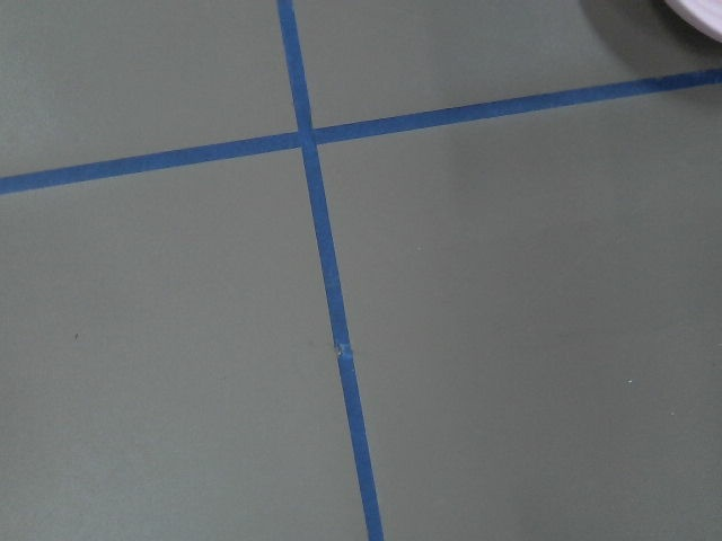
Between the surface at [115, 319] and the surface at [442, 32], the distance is 11 in.
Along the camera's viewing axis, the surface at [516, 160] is 14 in out.
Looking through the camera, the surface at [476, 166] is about 13 in away.
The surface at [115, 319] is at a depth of 13 in.
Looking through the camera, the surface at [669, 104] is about 14 in away.
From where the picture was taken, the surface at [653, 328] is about 14 in away.
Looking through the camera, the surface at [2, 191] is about 13 in away.
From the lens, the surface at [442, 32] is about 13 in away.
